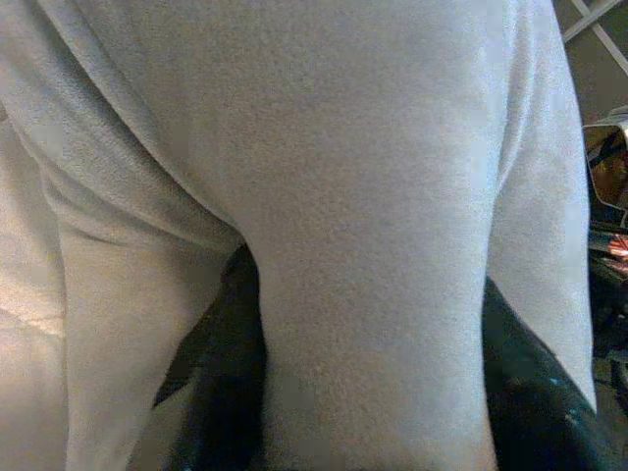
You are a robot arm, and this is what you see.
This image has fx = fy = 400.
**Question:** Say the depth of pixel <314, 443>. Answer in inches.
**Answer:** 2.2 inches

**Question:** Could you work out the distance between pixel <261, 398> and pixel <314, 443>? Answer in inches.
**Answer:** 0.4 inches

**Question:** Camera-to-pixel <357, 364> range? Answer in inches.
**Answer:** 2.1 inches

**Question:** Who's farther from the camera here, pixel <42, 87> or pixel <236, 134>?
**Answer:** Pixel <42, 87>

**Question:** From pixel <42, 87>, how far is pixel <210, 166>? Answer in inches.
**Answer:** 1.8 inches

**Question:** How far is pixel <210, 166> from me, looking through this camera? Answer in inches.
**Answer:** 2.7 inches

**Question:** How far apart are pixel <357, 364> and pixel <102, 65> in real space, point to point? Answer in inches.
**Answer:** 2.8 inches

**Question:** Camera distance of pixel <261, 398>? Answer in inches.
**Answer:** 2.5 inches

